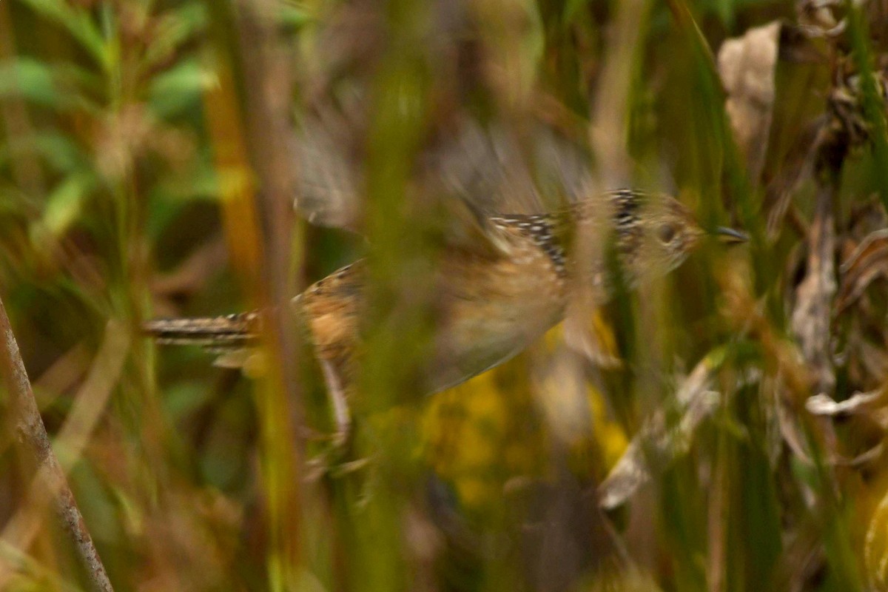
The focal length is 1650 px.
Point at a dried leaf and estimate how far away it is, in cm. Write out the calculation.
Pixel: (750, 89)
Edge pixels: (750, 176), (752, 28)
Size in pixels = sqrt((752 - 750)^2 + (176 - 28)^2) = 148 px
Real size: about 3.1 cm
Distance = focal length * real size / size in pixels = 1650 * 3.1 / 148 = 34.6 cm
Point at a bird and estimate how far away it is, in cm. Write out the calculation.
Pixel: (481, 287)
Edge pixels: (157, 340), (738, 234)
Size in pixels = sqrt((738 - 157)^2 + (340 - 234)^2) = 591 px
Real size: about 10.6 cm
Distance = focal length * real size / size in pixels = 1650 * 10.6 / 591 = 29.6 cm
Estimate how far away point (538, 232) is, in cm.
31.0
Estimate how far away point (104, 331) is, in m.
0.39
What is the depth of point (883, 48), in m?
0.35
